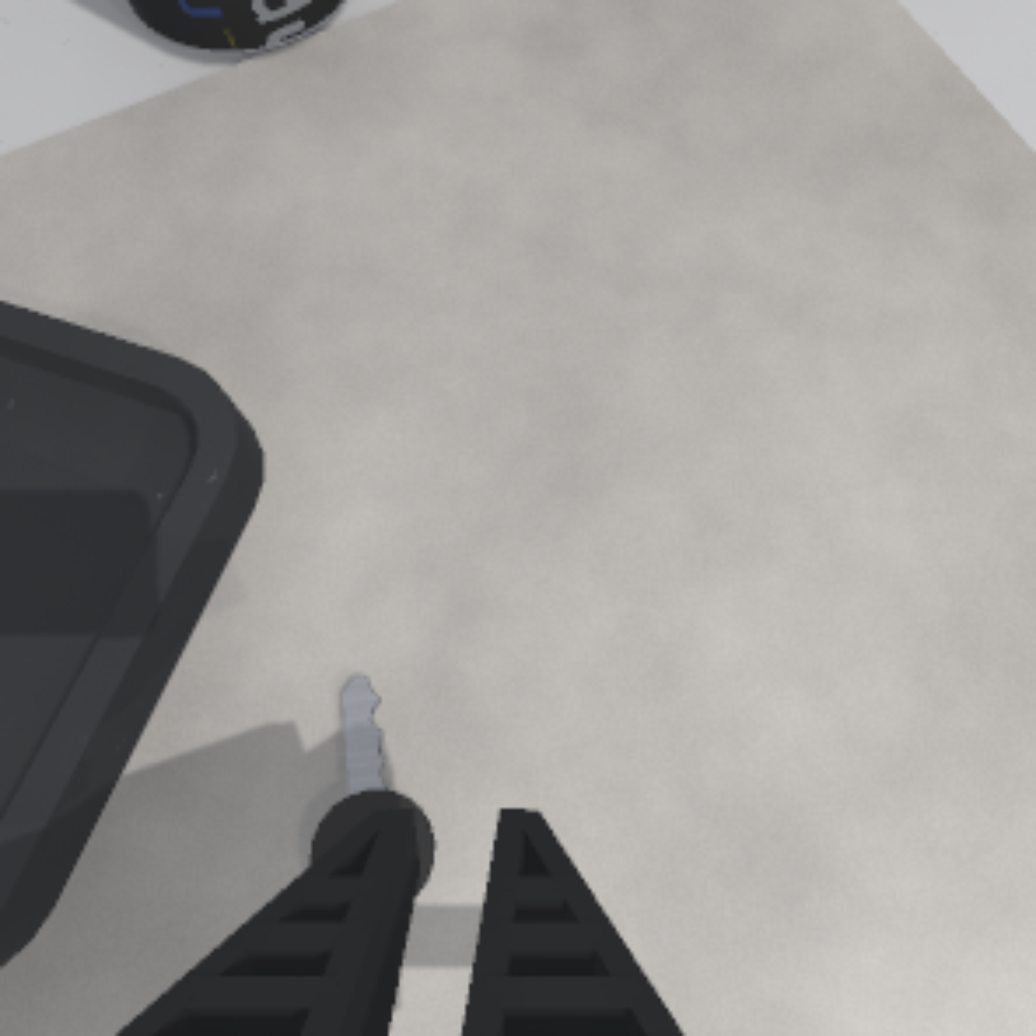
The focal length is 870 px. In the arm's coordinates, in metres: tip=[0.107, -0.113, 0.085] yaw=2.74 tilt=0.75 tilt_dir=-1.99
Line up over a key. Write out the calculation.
Key: at (369, 782)
Spot straight below the gripper: (497, 839)
Gap right in the image ≈ -0.026 m
Gap up in the image ≈ 0.011 m
Image right, in the arm's axes = (cos(yaw), sin(yaw)) = (cos(2.74), sin(2.74)) = (-0.920, 0.391)
Image up, in the arm's axes = (-sin(yaw), cos(yaw)) = (-0.391, -0.920)
Move = gap right × image right + gap up × image up = -0.026 × (-0.920, 0.391) + 0.011 × (-0.391, -0.920) = (0.020, -0.020) m
Target = tip + move = (0.107, -0.113) + (0.020, -0.020) = (0.127, -0.133) m
Distance to move = √(0.020² + (-0.020)²) = 0.028 m
Lined up to begin with (within 0.02 m)? 0.028 ≥ 0.02, so no
